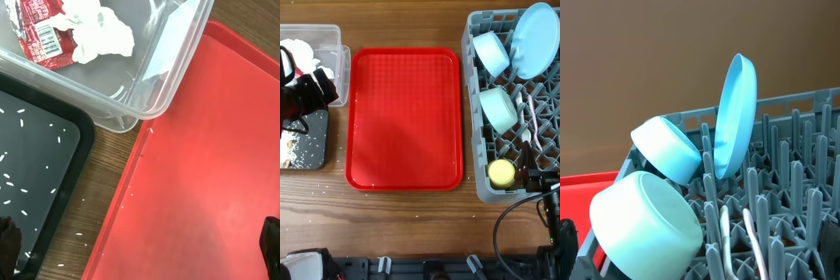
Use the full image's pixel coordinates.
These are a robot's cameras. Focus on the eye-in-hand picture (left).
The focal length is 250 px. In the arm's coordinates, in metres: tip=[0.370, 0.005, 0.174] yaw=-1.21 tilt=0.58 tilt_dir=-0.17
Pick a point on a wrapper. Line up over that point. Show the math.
Wrapper: at (39, 31)
Where the gripper would land: (85, 177)
Gap right in the image ~ -0.048 m
Gap up in the image ~ 0.141 m
Image right, in the arm's axes = (cos(yaw), sin(yaw)) = (cos(-1.21), sin(-1.21)) = (0.353, -0.936)
Image up, in the arm's axes = (-sin(yaw), cos(yaw)) = (0.936, 0.353)
Move = gap right * image right + gap up * image up = -0.048 * (0.353, -0.936) + 0.141 * (0.936, 0.353) = (0.115, 0.095) m
New position = tip + move = (0.370, 0.005) + (0.115, 0.095) = (0.485, 0.100) m
Distance to move = sqrt(0.115**2 + 0.095**2) = 0.149 m
Lined up already (within 0.02 m)? 0.149 >= 0.02, so no
